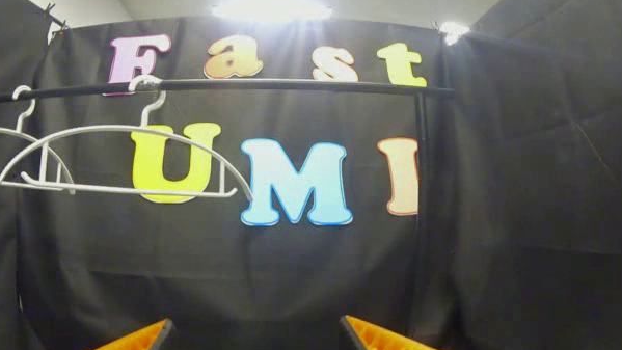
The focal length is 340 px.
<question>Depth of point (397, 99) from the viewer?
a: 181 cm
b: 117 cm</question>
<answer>b: 117 cm</answer>
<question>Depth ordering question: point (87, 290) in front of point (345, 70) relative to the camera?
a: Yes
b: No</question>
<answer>a: Yes</answer>
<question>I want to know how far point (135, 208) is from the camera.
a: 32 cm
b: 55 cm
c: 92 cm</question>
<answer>c: 92 cm</answer>
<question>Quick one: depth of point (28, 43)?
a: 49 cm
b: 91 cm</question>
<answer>b: 91 cm</answer>
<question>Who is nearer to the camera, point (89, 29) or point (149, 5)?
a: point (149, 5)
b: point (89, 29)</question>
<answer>b: point (89, 29)</answer>
